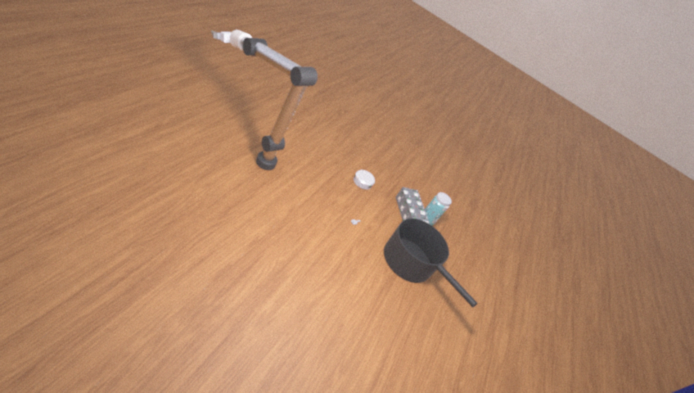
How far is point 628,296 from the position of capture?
1878mm

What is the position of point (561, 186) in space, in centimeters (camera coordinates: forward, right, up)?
(243.8, 130.6, 6.2)

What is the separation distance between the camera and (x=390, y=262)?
136.9 centimetres

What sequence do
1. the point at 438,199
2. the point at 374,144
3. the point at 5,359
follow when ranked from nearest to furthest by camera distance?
the point at 5,359
the point at 438,199
the point at 374,144

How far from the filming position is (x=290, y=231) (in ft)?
4.298

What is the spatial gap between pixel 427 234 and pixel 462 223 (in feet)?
1.135

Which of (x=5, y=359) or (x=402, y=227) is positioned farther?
(x=402, y=227)

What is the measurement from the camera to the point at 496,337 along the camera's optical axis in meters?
1.356

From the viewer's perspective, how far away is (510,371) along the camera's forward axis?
1280 millimetres

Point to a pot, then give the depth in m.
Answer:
(423, 249), 1.499 m

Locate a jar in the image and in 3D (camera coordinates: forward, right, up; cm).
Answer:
[437, 207], at (153.7, 34.8, -4.3)

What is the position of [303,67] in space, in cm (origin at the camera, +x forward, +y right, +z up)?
(120.4, -13.2, 38.8)

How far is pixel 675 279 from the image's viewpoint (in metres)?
2.200

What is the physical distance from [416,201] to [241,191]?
2.265 ft

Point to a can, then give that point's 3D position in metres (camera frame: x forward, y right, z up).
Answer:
(363, 179), at (1.606, 0.067, 0.067)

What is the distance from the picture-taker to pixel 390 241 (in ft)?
4.543

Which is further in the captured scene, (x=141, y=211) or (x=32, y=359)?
(x=141, y=211)

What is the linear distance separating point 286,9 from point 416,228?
1862 millimetres

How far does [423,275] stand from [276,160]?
0.664m

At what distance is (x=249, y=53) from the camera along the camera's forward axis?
132.7 centimetres
